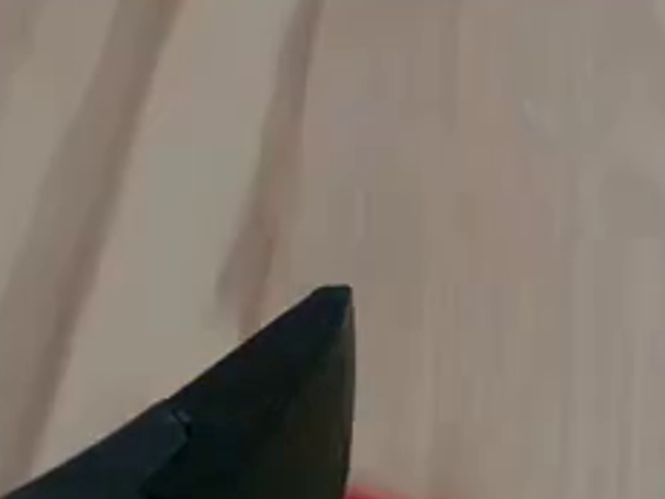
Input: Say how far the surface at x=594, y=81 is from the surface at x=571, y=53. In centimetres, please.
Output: ~1.4 cm
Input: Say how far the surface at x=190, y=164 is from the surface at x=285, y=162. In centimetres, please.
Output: ~2.8 cm
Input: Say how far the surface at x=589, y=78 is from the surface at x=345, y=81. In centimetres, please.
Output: ~7.6 cm
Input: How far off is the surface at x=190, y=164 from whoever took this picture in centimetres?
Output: ~27.8 cm
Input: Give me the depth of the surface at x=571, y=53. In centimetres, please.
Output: ~28.5 cm
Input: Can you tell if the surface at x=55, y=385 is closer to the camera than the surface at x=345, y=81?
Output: Yes
